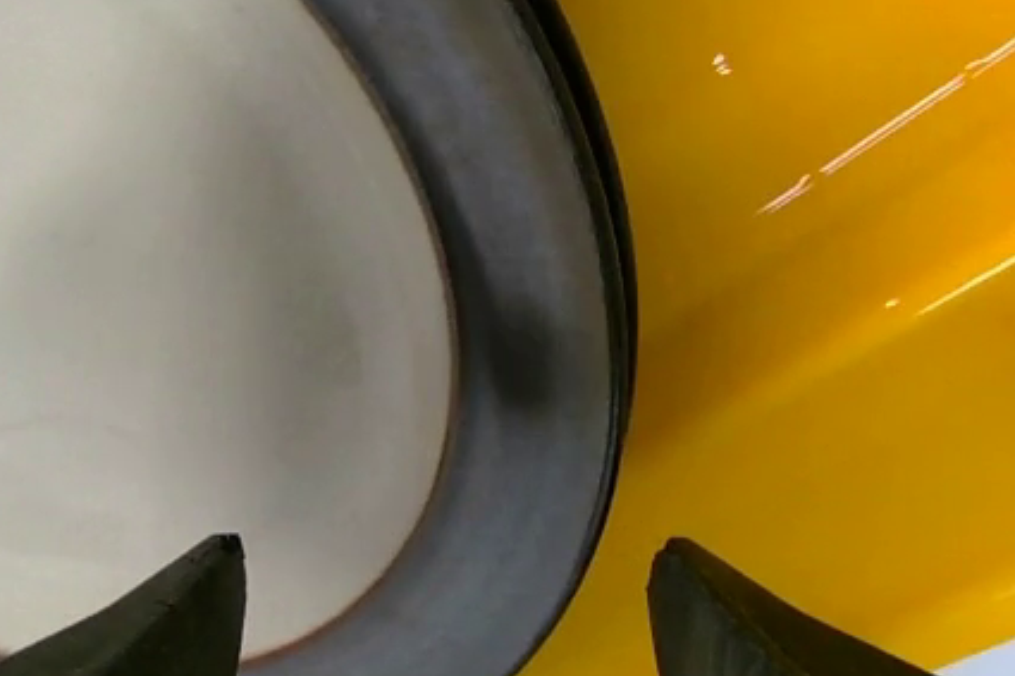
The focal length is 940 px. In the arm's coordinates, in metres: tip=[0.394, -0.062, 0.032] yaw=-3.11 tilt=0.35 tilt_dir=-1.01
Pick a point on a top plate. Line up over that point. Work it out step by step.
Top plate: at (44, 240)
Spot straight below the gripper: (455, 522)
Offset right in the image ≈ -0.072 m
Offset up in the image ≈ 0.039 m
Image right, in the arm's axes = (cos(yaw), sin(yaw)) = (cos(-3.11), sin(-3.11)) = (-1.000, -0.032)
Image up, in the arm's axes = (-sin(yaw), cos(yaw)) = (0.032, -1.000)
Move = offset right × image right + offset up × image up = -0.072 × (-1.000, -0.032) + 0.039 × (0.032, -1.000) = (0.073, -0.037) m
New position = tip + move = (0.394, -0.062) + (0.073, -0.037) = (0.467, -0.099) m
Distance to move = √(0.073² + (-0.037)²) = 0.082 m
Already lined up (within 0.02 m)? 0.082 ≥ 0.02, so no
